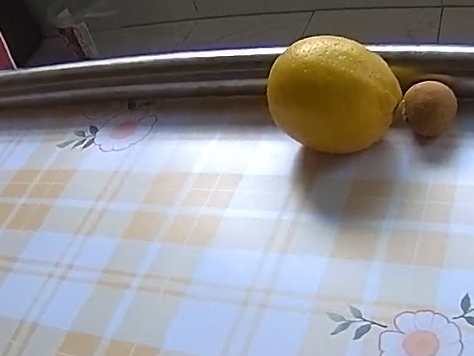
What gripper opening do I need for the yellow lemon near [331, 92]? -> 6.1 cm
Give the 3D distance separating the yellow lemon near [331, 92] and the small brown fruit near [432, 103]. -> 5.2 cm
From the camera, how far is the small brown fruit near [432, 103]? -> 28.8 cm
